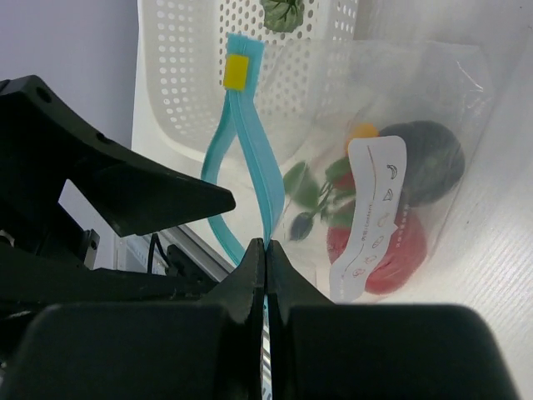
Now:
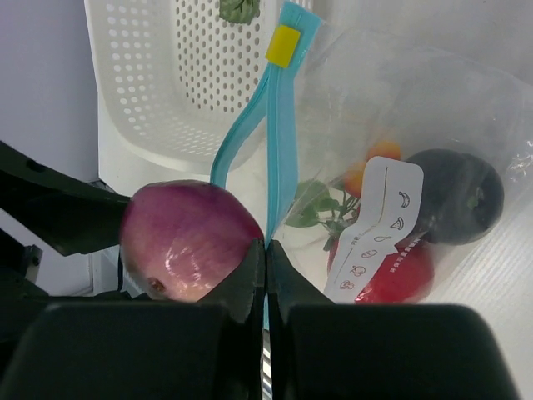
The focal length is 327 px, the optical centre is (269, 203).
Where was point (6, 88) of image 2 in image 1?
[54, 87]
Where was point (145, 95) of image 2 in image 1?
[186, 96]
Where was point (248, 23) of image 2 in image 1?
[291, 31]
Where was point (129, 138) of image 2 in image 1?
[171, 136]
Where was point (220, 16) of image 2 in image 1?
[264, 25]
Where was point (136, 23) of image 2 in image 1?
[182, 29]
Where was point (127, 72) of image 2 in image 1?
[171, 74]
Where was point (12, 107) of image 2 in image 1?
hidden
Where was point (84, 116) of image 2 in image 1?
[121, 116]
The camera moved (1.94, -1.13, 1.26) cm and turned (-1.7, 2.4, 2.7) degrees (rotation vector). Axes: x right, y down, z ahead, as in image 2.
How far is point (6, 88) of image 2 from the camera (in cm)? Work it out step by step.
In image 1: (54, 87)
Lens distortion: small
Corrected for the turn = (54, 87) rotated by (1.7, -2.4, -2.7) degrees = (26, 83)
Parallax in x = 26 - 6 = 20 px
Pixels from centre = 26 - 269 = -243 px
Depth = (focal length * move right - pixels from centre * move ahead) / parallax = (327 * 1.94 - (-243) * 1.26) / 20 = (634.38 - (-306.18)) / 20 = 940.56 / 20 = 47.0 cm
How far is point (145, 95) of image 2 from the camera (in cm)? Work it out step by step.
In image 1: (186, 96)
Lens distortion: small
Corrected for the turn = (186, 96) rotated by (1.7, -2.4, -2.7) degrees = (165, 88)
Parallax in x = 165 - 145 = 20 px
Pixels from centre = 165 - 269 = -104 px
Depth = (focal length * move right - pixels from centre * move ahead) / parallax = (327 * 1.94 - (-104) * 1.26) / 20 = (634.38 - (-131.04)) / 20 = 765.42 / 20 = 38.3 cm
